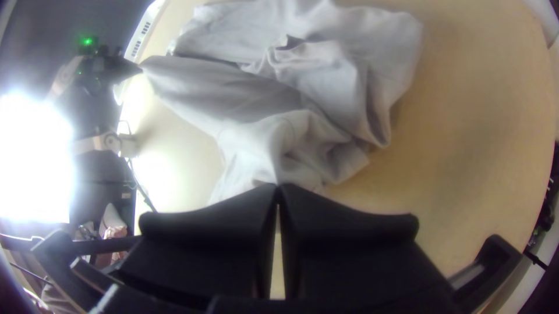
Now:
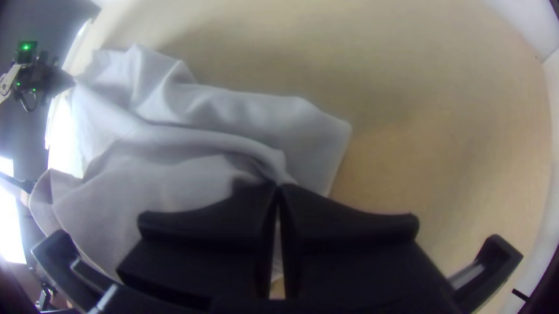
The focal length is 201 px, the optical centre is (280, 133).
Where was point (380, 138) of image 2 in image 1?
[436, 39]
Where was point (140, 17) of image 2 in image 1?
out of view
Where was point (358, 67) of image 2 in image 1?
[420, 10]
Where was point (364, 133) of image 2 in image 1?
[428, 36]
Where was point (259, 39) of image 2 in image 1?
out of view
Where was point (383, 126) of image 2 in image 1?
[436, 34]
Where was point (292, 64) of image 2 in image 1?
[388, 7]
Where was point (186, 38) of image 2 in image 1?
out of view
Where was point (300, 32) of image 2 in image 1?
out of view
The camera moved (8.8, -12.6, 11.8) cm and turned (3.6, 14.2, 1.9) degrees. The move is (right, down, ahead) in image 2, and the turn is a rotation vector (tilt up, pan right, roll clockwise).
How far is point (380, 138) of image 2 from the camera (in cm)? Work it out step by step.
In image 1: (436, 39)
Lens distortion: too large to triangulate
Estimated depth ≈ 12.6 cm
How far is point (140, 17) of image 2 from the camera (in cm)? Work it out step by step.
In image 1: out of view, so can't triangulate
Estimated depth ≈ 24.6 cm
